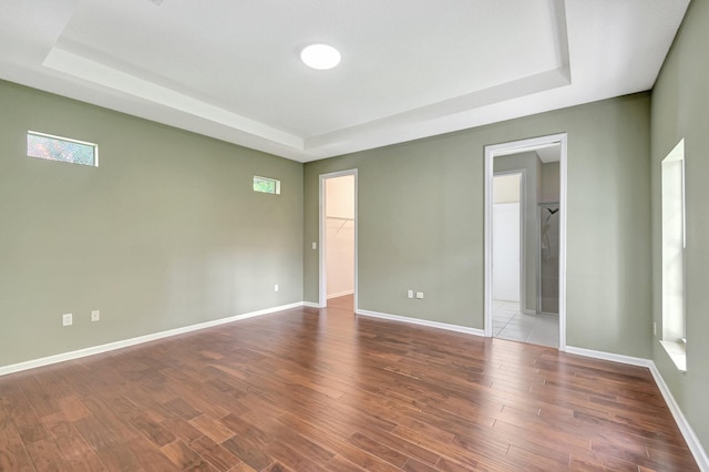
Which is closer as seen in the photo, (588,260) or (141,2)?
(141,2)

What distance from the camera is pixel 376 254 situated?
5.13 metres

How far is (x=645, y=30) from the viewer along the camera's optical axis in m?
2.14

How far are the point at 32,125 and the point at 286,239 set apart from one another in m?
3.45

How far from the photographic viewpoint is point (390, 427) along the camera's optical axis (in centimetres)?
209

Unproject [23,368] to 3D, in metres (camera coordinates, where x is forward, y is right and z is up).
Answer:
(2.99, -3.12, -1.25)

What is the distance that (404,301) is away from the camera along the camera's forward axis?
480 centimetres

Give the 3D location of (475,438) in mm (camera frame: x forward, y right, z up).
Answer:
(1978, 758, -1263)

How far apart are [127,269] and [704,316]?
4.95 m

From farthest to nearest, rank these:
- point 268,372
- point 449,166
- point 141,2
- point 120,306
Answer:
point 449,166 → point 120,306 → point 268,372 → point 141,2

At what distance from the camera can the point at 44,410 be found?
230 centimetres

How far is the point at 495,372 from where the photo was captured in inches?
117

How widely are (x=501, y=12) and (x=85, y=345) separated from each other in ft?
16.1

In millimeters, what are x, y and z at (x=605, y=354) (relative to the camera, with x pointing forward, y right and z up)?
(3277, 2597, -1221)

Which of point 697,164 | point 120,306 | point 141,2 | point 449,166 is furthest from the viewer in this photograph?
point 449,166

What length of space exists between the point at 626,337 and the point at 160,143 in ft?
18.7

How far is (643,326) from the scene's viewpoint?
3104 mm

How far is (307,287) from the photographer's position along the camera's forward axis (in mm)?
6000

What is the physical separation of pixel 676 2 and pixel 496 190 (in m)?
4.71

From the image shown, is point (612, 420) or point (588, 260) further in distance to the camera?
point (588, 260)

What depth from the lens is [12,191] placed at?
2949mm

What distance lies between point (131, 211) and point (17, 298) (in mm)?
1284

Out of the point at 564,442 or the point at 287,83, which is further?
the point at 287,83
